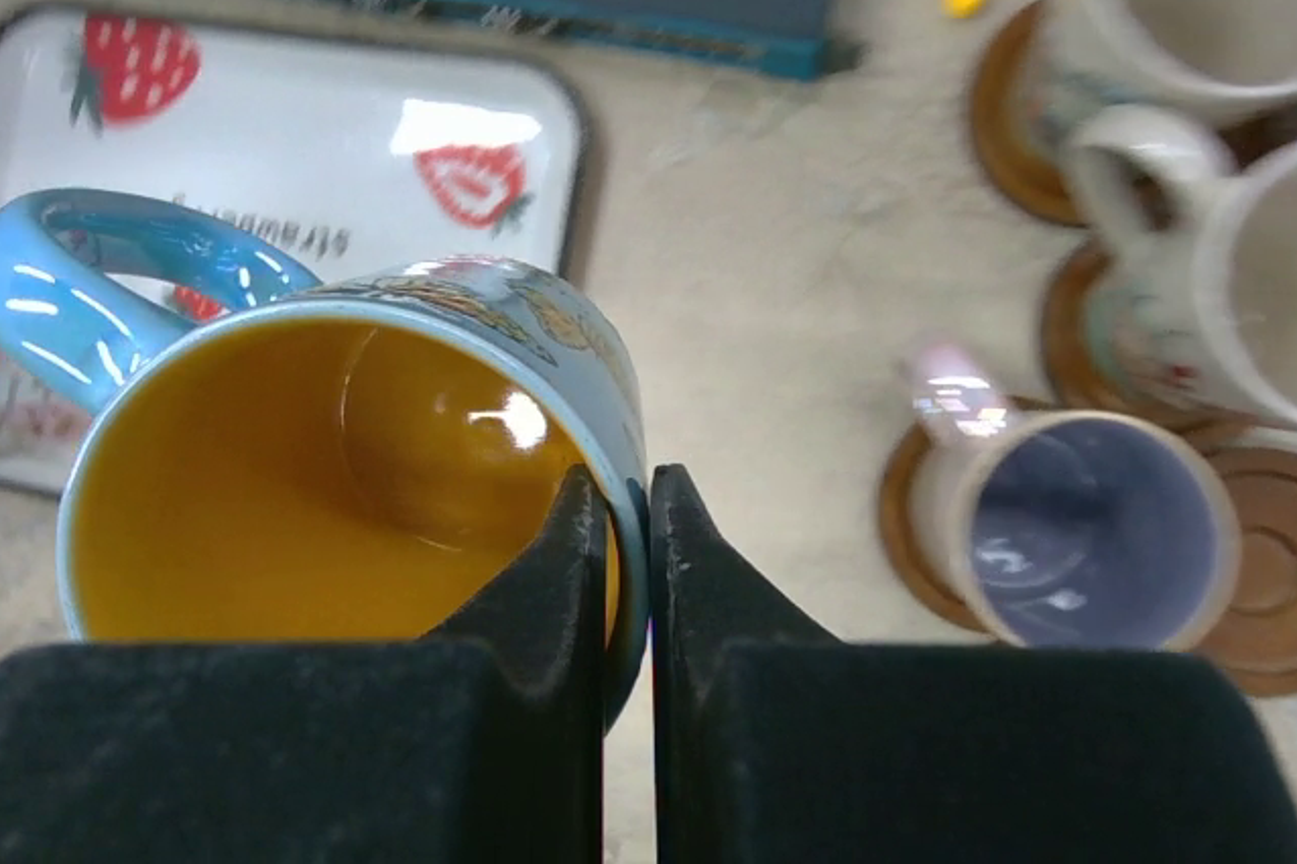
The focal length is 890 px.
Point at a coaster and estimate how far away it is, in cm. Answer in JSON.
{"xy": [1291, 639], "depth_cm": 38.3}
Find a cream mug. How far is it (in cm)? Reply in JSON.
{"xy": [1279, 310], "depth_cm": 36.5}
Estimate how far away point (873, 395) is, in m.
0.42
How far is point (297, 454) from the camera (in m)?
0.17
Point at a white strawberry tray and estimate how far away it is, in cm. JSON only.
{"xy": [381, 153], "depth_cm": 46.0}
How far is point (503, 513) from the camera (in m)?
0.19
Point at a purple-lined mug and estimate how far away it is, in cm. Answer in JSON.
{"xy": [1076, 523], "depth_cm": 38.8}
